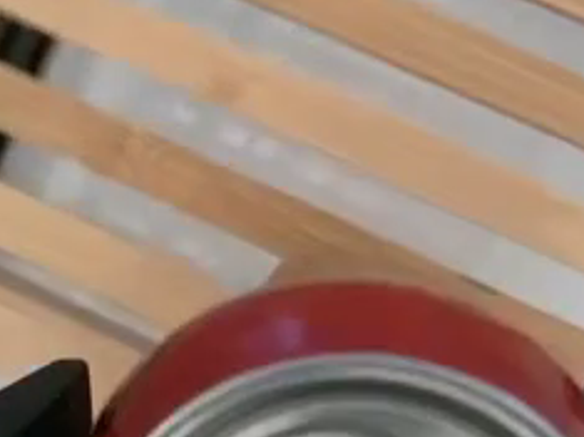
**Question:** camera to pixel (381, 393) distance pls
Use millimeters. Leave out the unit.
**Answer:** 81

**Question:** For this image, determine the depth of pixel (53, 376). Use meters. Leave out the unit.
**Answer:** 0.098

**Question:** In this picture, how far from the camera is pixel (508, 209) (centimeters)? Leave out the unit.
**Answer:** 20.0

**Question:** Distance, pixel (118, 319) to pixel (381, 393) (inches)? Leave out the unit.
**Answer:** 5.3

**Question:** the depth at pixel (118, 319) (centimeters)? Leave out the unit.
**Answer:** 20.3

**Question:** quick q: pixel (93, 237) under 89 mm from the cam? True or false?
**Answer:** false

